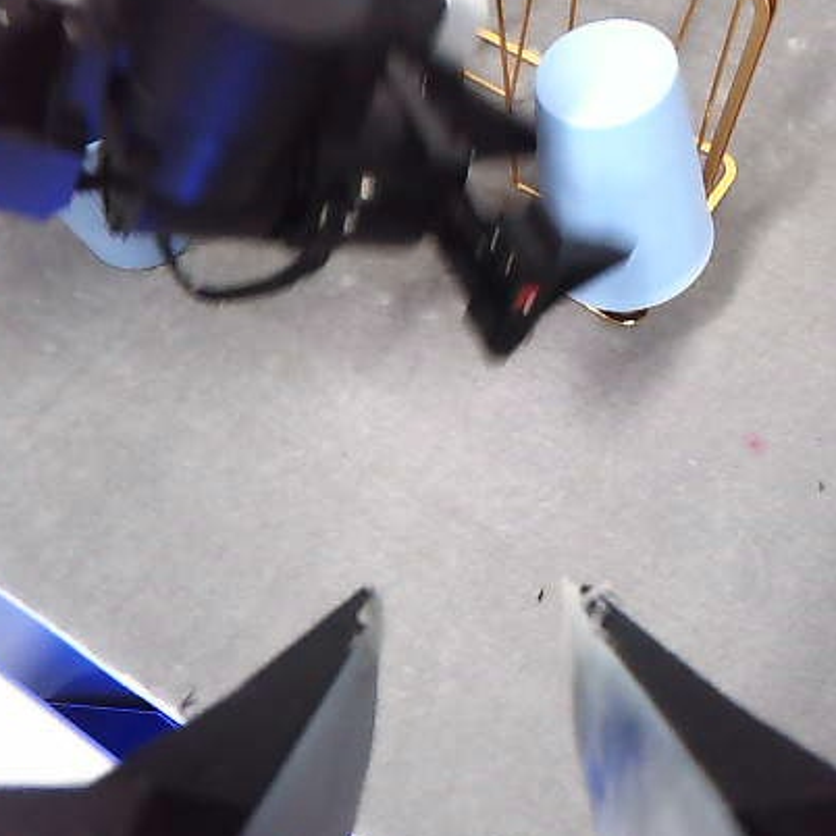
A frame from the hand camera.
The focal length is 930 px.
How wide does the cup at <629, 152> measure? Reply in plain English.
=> The width of the cup at <629, 152> is 2.7in.
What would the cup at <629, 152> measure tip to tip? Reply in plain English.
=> At its longest, the cup at <629, 152> measures roughly 5.3in.
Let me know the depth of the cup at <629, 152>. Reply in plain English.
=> The cup at <629, 152> is at a depth of 14.4in.
